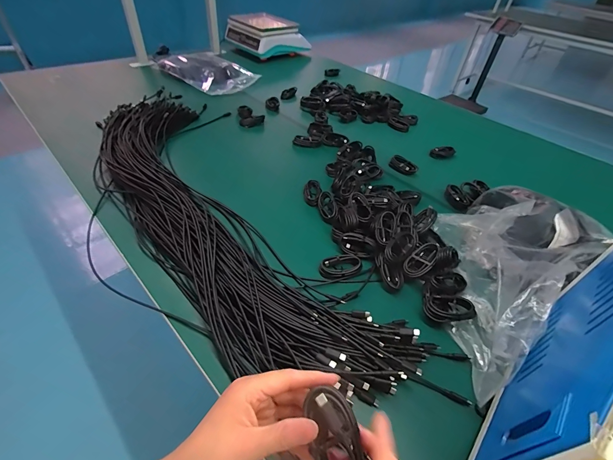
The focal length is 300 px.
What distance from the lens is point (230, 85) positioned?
1.04m

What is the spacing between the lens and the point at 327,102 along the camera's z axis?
3.296 ft

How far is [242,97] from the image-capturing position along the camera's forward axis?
1.02 meters

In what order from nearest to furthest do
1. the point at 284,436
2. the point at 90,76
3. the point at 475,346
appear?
the point at 284,436 < the point at 475,346 < the point at 90,76

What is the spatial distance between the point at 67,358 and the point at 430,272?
4.717ft

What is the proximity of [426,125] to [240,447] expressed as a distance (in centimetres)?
102.2

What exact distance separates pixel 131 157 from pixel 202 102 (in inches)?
16.08

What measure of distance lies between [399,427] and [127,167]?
0.67 meters

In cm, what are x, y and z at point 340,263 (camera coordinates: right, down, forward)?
(6.2, 6.0, 55.0)

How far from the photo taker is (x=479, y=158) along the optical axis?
0.88 metres

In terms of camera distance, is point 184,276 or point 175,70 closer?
point 184,276

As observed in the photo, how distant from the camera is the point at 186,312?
1.733ft

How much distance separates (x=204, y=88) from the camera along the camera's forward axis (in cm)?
102.0

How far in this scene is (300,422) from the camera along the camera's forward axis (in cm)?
23.2

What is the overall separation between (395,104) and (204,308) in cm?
93.0

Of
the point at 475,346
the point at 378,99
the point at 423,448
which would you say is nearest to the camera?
the point at 423,448

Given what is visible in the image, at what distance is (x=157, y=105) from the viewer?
2.792 feet

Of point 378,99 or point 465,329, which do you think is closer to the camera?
point 465,329

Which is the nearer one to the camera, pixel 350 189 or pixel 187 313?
pixel 187 313

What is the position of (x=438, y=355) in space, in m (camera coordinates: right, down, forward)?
(0.194, 0.185, 0.447)

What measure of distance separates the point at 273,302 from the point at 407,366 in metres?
0.20

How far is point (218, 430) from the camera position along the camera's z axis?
229 millimetres

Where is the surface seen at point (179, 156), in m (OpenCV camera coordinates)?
(-0.314, -0.181, 0.750)
